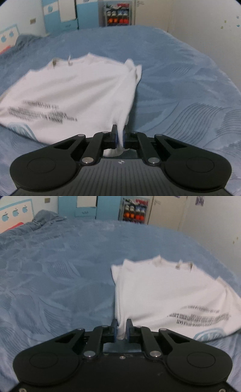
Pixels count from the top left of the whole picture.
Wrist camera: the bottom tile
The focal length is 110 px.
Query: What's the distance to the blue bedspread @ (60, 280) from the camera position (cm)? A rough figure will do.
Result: 28
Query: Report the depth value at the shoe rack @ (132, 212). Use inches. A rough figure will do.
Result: 68
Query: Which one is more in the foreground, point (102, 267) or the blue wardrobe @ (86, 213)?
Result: point (102, 267)
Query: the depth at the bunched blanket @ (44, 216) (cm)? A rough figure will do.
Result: 63
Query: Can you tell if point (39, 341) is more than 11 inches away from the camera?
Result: no
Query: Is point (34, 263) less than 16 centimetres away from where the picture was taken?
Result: no
